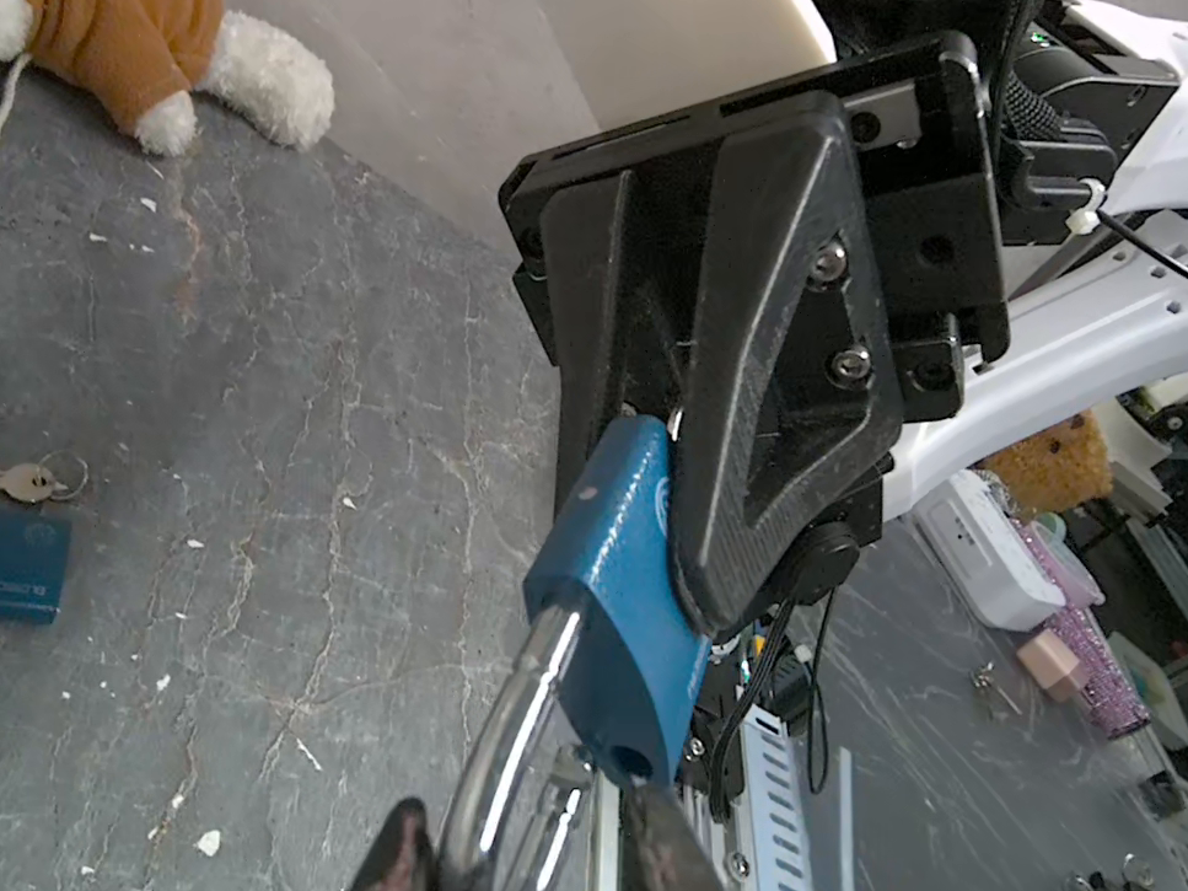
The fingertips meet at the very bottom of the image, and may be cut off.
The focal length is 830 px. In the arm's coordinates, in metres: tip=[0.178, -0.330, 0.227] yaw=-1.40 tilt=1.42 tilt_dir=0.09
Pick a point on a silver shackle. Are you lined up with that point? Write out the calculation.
Silver shackle: at (488, 824)
Spot straight below the gripper: below the picture
Gap right in the picture ~ -0.011 m
Gap up in the picture ~ -0.003 m
Picture right, in the arm's axes = (cos(yaw), sin(yaw)) = (cos(-1.40), sin(-1.40)) = (0.170, -0.985)
Picture up, in the arm's axes = (-sin(yaw), cos(yaw)) = (0.985, 0.170)
Move = gap right * picture right + gap up * picture up = -0.011 * (0.170, -0.985) + (-0.003) * (0.985, 0.170) = (-0.005, 0.010) m
Goal = tip + move = (0.178, -0.330) + (-0.005, 0.010) = (0.173, -0.320) m
Distance to move = sqrt((-0.005)**2 + 0.010**2) = 0.011 m
Lined up (within 0.02 m)? 0.011 < 0.02, so yes
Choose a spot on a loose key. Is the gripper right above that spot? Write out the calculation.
Loose key: at (15, 486)
Spot straight below the gripper: below the picture
Gap right in the picture ~ -0.114 m
Gap up in the picture ~ 0.191 m
Picture right, in the arm's axes = (cos(yaw), sin(yaw)) = (cos(-1.40), sin(-1.40)) = (0.170, -0.985)
Picture up, in the arm's axes = (-sin(yaw), cos(yaw)) = (0.985, 0.170)
Move = gap right * picture right + gap up * picture up = -0.114 * (0.170, -0.985) + 0.191 * (0.985, 0.170) = (0.169, 0.145) m
Goal = tip + move = (0.178, -0.330) + (0.169, 0.145) = (0.347, -0.185) m
Distance to move = sqrt(0.169**2 + 0.145**2) = 0.223 m
Lined up (within 0.02 m)? 0.223 >= 0.02, so no
